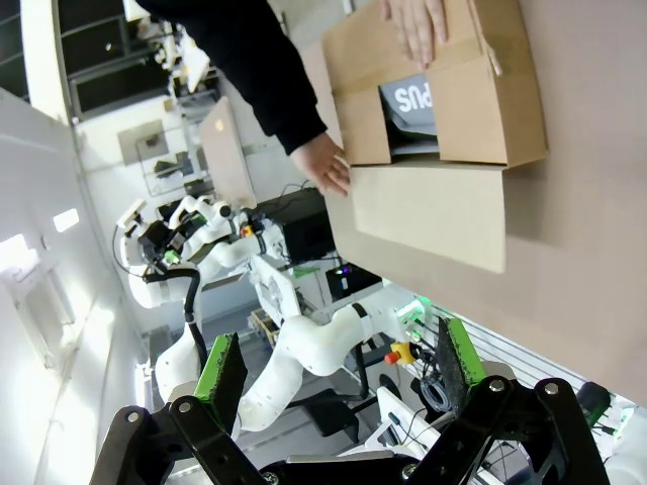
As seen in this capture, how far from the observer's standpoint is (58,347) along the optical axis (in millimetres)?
2412

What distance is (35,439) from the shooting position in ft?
5.029

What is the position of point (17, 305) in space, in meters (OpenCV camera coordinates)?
(-2.201, 0.392, 1.963)

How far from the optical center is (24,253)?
230.6 centimetres

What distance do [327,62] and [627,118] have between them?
484 millimetres

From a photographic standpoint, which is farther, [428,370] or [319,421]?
[319,421]

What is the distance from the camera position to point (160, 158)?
5205 mm

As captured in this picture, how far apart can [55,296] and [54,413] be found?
1.225 metres

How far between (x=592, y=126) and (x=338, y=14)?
2.205 m

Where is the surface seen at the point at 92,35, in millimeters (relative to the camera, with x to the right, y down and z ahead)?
(-3656, -3398, 4258)

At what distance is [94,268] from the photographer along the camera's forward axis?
13.996ft

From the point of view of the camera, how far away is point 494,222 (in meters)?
0.398

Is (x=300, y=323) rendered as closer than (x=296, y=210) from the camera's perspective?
Yes

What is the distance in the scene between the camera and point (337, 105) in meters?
0.621

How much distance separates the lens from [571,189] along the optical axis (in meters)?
0.382

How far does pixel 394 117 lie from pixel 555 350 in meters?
0.442

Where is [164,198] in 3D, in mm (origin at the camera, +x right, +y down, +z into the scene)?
(-2504, -823, 5365)

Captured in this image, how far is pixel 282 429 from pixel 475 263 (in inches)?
133.83

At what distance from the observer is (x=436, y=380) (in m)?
1.029

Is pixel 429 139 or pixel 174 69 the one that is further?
pixel 174 69

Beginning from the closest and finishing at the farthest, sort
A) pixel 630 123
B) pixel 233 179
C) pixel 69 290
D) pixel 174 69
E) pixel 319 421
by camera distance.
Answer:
1. pixel 630 123
2. pixel 233 179
3. pixel 319 421
4. pixel 69 290
5. pixel 174 69

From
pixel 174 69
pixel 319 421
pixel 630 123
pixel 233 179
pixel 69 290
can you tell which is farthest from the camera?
pixel 174 69

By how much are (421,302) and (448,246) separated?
1.785ft
